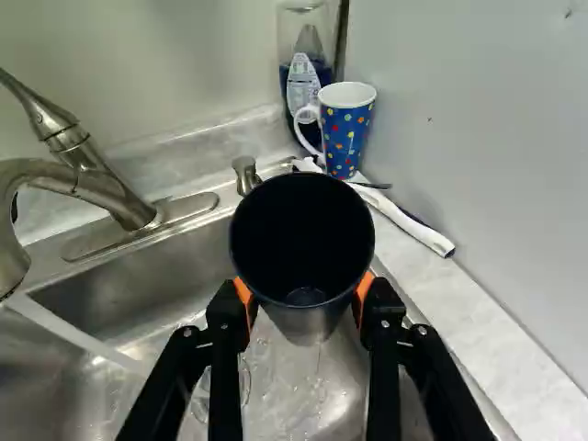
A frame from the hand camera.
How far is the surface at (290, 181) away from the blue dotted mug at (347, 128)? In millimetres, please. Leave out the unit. 240
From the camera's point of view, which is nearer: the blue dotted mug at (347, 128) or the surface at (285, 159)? blue dotted mug at (347, 128)
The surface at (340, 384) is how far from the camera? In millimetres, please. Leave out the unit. 395
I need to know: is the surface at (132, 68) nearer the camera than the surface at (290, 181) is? No.
